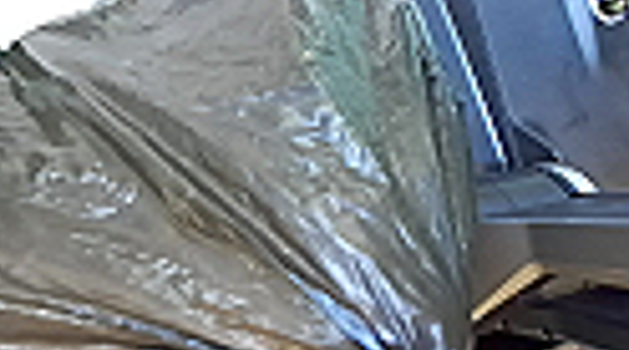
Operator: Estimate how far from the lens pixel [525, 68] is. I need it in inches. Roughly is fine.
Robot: 21 in
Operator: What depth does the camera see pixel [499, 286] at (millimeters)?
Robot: 300 mm
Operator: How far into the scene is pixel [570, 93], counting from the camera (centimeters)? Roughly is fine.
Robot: 53 cm
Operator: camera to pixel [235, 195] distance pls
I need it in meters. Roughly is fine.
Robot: 0.14 m
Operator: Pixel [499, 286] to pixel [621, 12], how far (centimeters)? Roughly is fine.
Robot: 46 cm
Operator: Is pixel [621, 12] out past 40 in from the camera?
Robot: no
